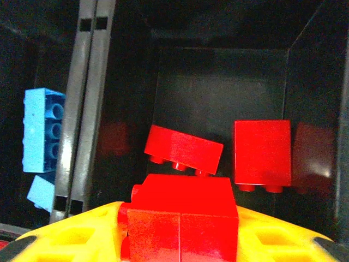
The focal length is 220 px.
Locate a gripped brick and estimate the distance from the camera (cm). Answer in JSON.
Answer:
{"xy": [183, 218], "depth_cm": 6.7}

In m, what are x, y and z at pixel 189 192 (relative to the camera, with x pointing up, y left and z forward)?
(-0.022, -0.006, 0.080)

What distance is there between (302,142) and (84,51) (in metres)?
0.121

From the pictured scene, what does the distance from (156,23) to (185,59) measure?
0.130ft

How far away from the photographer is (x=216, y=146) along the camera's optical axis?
13.1 centimetres

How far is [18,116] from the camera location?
187 mm

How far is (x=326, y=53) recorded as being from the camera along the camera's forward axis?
98 millimetres

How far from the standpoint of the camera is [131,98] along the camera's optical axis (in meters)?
0.132

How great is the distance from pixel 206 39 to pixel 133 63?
0.060m

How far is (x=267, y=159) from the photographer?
0.126 metres

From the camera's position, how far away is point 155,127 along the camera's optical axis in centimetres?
13.9

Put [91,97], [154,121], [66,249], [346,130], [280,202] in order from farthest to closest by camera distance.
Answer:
[154,121], [280,202], [91,97], [346,130], [66,249]

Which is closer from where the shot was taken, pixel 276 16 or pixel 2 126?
pixel 276 16

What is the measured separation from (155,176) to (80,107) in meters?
0.050

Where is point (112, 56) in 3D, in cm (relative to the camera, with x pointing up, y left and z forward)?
(3.9, 3.1, 10.8)

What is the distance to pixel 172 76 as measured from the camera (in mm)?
174

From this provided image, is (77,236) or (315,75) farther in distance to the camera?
(315,75)

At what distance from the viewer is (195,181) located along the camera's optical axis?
0.088m

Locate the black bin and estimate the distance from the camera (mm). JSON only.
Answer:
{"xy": [218, 82], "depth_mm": 166}
